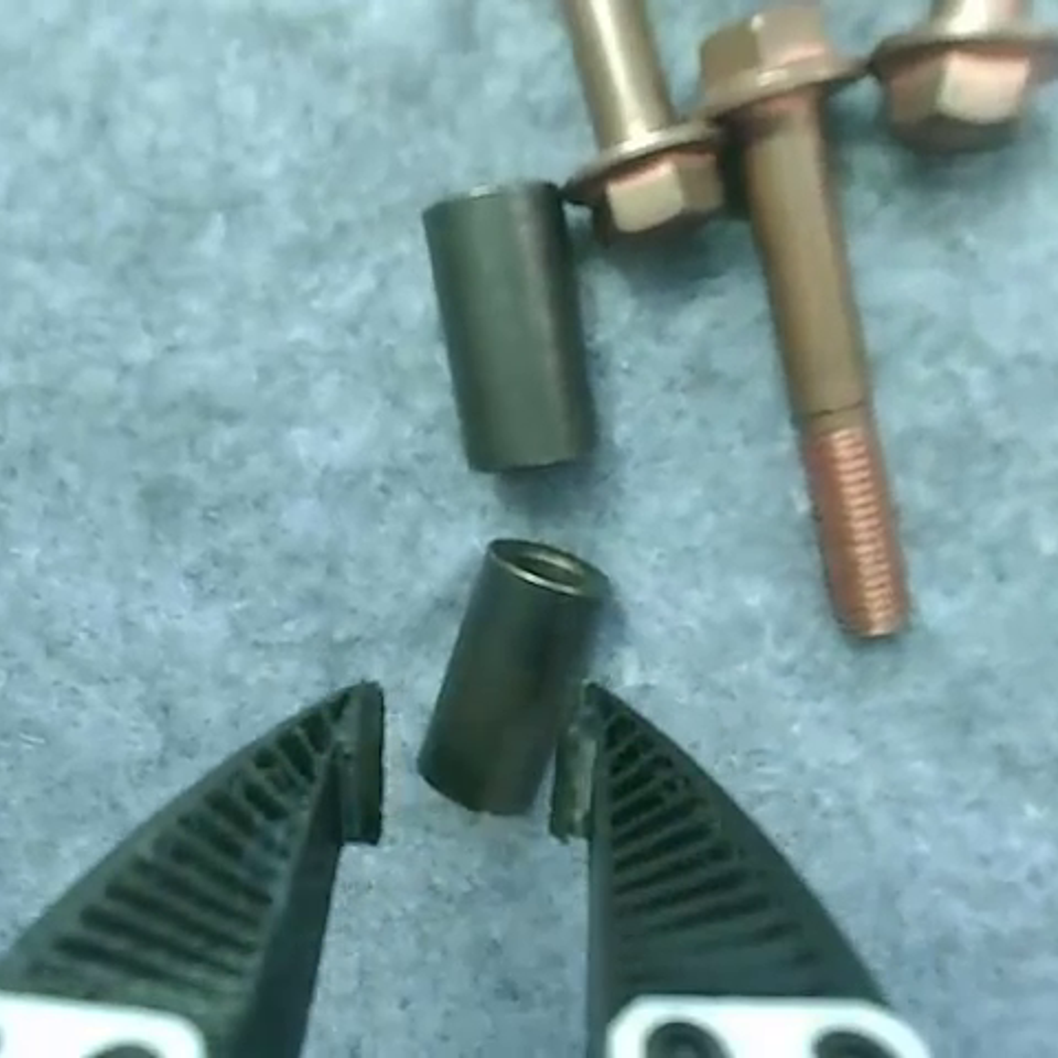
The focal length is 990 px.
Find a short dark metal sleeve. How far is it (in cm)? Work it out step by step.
Location: (499, 241)
Edge pixels: (488, 188), (539, 465)
Span in pixels = √((539 - 488)² + (465 - 188)²) = 282 px
Physical span ≈ 3.3 cm
Depth = focal length · physical span / span in pixels = 990 · 3.3 / 282 = 11.6 cm
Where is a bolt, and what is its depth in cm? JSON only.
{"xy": [772, 67], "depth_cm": 10.6}
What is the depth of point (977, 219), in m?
0.117
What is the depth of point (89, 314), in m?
0.147
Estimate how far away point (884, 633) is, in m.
0.122
